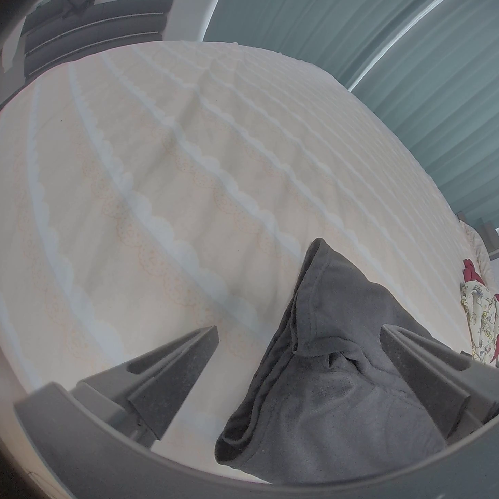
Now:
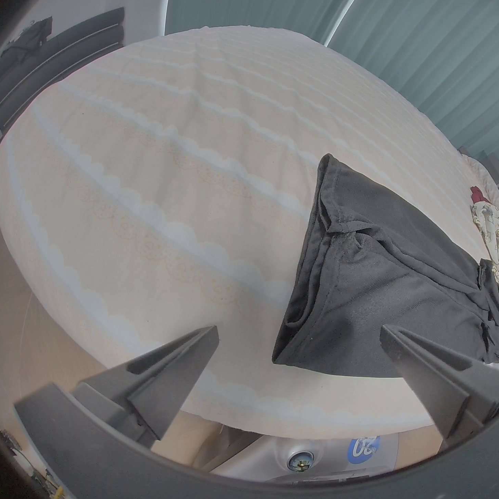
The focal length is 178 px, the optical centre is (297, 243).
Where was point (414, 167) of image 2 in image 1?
[411, 247]
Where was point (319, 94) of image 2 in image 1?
[327, 148]
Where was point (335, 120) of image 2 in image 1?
[336, 187]
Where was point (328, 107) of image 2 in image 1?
[333, 167]
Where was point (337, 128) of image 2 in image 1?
[336, 198]
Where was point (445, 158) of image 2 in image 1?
[444, 229]
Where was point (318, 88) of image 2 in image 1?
[328, 140]
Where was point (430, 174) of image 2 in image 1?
[427, 253]
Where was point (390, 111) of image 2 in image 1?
[399, 174]
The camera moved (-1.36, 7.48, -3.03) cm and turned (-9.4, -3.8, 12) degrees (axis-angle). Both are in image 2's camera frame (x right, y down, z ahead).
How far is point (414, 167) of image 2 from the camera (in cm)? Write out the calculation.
In image 1: (411, 247)
Lens distortion: too large to triangulate
Depth by eye ≈ 33.0 cm
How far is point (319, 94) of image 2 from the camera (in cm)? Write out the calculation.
In image 1: (327, 148)
Lens distortion: too large to triangulate
Depth by eye ≈ 29.4 cm
